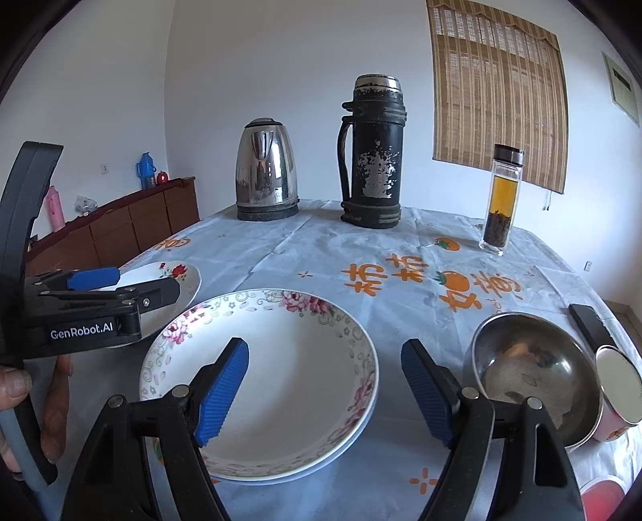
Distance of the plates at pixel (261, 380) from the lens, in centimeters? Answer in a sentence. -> The z-distance from the camera to the plates at pixel (261, 380) is 17.9 centimeters.
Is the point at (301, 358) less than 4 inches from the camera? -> no
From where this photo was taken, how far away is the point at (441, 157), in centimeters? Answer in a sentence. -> The z-distance from the camera to the point at (441, 157) is 144.8 centimeters.
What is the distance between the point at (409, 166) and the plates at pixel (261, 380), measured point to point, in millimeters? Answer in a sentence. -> The estimated distance from the plates at pixel (261, 380) to the point at (409, 166) is 1728 millimeters.
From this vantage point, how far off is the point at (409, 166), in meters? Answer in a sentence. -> The camera sees the point at (409, 166) at a depth of 1.535 meters.
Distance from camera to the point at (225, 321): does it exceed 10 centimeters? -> yes
